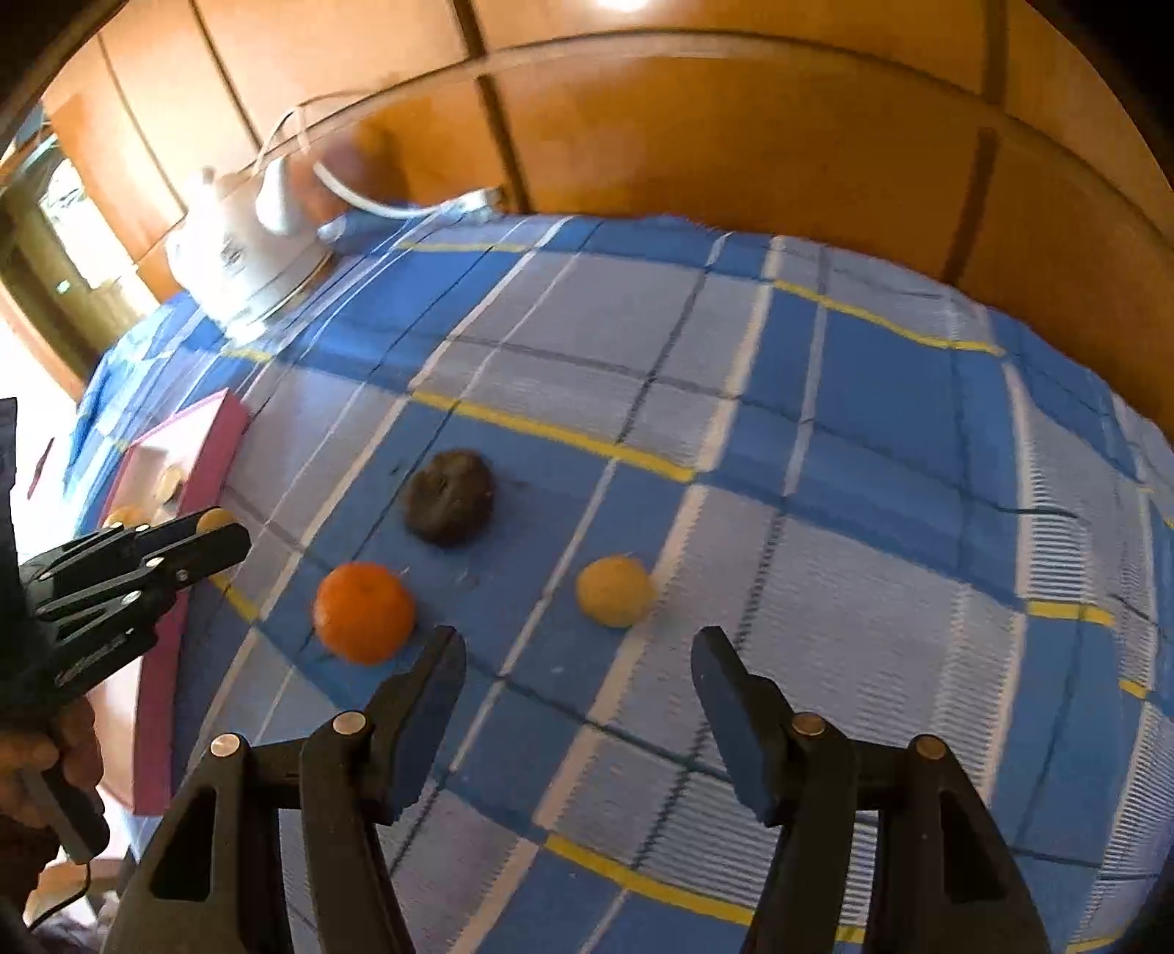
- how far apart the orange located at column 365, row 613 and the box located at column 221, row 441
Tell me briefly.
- approx 8.3 inches
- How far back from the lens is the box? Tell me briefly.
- 9.4 inches from the camera.
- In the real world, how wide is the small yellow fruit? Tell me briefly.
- Roughly 1.1 inches.
